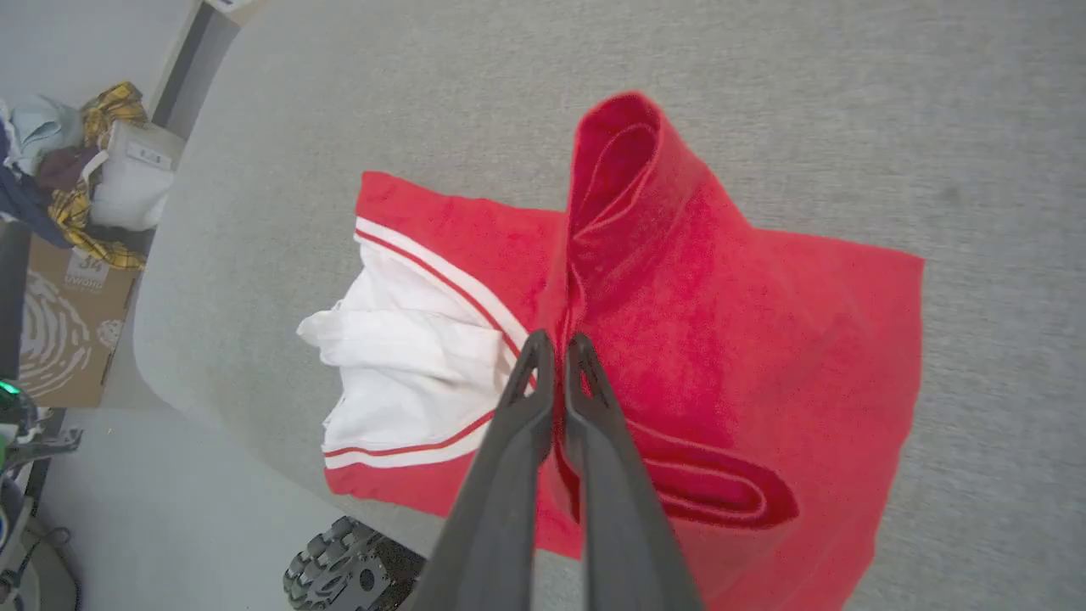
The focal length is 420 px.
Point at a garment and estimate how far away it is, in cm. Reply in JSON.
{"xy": [764, 339], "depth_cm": 14.8}
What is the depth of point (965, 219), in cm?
15.2
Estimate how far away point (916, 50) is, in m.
0.171
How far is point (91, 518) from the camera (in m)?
1.358
